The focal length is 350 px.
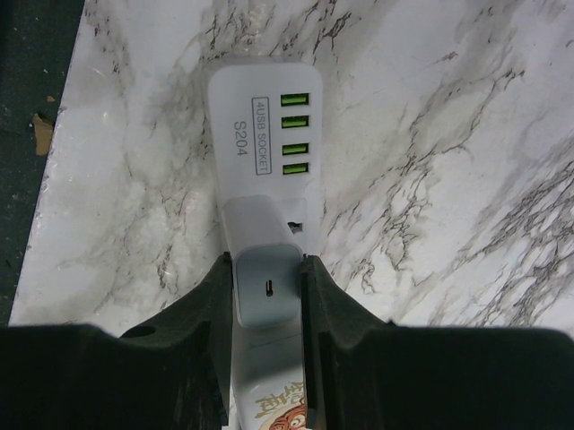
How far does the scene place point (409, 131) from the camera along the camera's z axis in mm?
206

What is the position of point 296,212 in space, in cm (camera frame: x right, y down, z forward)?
(0.3, -0.2, 18.3)

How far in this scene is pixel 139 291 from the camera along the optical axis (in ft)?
0.68

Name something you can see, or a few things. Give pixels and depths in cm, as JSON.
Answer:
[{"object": "white power strip", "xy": [261, 99], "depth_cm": 14.6}, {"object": "white charger plug", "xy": [266, 290], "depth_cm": 13.3}]

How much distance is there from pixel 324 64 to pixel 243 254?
10.7cm

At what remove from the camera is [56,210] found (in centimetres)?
17.2

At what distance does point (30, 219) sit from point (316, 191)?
14.5cm

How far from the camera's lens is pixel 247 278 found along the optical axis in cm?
13.0

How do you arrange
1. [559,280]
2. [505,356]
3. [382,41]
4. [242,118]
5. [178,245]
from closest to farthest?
[505,356] → [242,118] → [382,41] → [178,245] → [559,280]

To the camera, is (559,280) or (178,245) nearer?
(178,245)

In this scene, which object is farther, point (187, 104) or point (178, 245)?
point (178, 245)

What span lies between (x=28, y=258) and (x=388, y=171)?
0.672 feet

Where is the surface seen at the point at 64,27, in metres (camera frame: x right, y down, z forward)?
(-0.093, -0.078, 0.143)

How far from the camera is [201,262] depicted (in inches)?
8.23

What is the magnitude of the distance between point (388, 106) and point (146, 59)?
0.12m

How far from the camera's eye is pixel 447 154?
0.22 m

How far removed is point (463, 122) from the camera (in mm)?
213

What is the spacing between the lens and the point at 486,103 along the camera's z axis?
21.1cm
